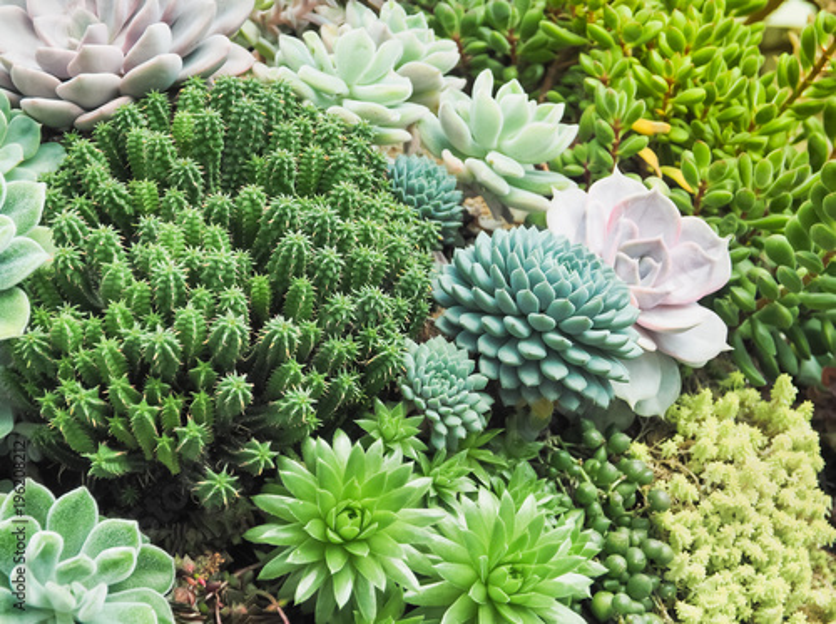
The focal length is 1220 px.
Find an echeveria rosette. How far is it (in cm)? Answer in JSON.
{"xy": [652, 278], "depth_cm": 63.8}
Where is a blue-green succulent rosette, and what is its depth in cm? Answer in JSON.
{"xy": [539, 317], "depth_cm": 58.1}
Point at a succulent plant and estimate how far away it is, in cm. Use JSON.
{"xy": [218, 288], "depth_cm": 53.8}
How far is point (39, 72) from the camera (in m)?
0.595
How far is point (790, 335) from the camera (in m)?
0.698
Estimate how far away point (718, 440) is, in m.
0.646
